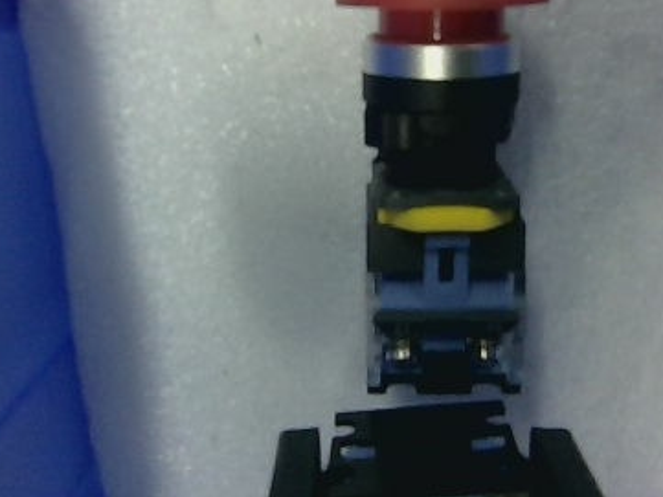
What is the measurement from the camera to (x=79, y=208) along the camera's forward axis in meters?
0.210

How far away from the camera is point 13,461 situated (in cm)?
18.9

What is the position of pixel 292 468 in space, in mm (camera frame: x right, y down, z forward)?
(-6, 37, 147)

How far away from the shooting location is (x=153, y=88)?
20.0 cm

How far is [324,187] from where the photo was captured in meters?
0.207

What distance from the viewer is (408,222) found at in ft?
0.521

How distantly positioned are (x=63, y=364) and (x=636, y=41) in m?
0.156

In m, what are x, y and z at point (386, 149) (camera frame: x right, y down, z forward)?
(0.011, -0.019, 0.165)

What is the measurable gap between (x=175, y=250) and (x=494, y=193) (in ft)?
0.288

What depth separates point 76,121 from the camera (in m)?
0.203

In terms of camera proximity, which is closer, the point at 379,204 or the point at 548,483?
the point at 548,483

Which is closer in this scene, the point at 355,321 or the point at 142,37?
the point at 142,37

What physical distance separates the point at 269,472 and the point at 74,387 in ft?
0.178

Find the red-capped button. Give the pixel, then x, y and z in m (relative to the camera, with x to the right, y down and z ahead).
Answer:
(443, 105), at (0.021, -0.027, 0.156)

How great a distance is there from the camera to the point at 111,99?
201 mm

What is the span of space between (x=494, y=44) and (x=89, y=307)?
0.399ft

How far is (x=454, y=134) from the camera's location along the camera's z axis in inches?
6.26

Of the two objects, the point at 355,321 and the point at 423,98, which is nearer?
the point at 423,98
